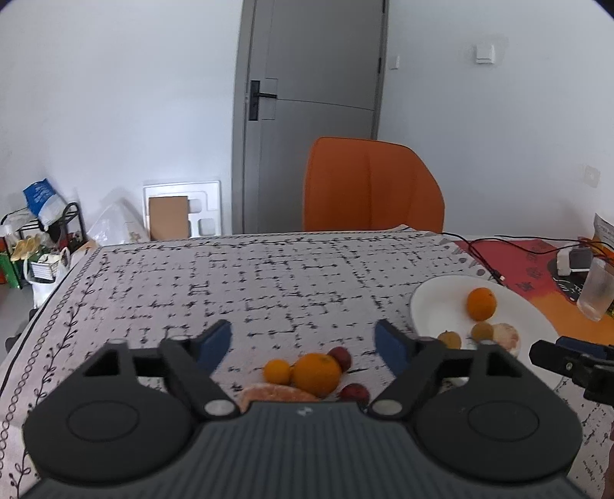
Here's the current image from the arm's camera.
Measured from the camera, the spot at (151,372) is 0.082 m away.
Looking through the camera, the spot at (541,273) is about 0.465 m away.
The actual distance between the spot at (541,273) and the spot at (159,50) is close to 1.873 m.
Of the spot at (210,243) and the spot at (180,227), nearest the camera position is the spot at (210,243).
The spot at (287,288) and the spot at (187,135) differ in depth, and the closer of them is the spot at (287,288).
